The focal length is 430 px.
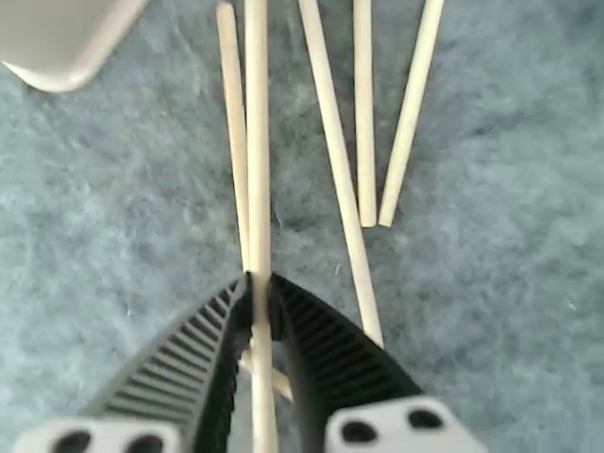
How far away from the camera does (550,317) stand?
15.0cm

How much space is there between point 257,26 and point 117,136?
6.5 centimetres

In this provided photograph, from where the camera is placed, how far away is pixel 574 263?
148 mm

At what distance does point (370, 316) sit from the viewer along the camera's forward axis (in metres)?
0.152

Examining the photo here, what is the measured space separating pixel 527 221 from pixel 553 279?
0.074 feet

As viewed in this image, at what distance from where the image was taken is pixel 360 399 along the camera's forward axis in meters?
0.084

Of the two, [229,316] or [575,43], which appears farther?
[575,43]

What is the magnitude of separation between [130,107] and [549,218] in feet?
0.497

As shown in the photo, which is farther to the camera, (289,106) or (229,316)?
(289,106)

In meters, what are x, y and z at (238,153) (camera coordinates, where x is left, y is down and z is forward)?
(0.022, -0.026, 0.149)

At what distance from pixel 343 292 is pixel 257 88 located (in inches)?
2.99

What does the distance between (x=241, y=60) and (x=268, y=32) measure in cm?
1.3

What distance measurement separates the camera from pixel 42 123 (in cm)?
15.5

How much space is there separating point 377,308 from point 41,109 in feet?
0.462

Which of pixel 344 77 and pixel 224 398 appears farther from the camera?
pixel 344 77

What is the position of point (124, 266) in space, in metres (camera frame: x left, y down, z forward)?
(0.065, 0.014, 0.158)

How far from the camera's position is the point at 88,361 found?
162 millimetres

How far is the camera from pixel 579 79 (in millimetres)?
142

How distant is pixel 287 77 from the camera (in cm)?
14.7

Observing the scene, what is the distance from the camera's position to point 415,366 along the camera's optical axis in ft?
0.513

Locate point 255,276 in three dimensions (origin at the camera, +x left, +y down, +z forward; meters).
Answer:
(0.014, 0.015, 0.131)
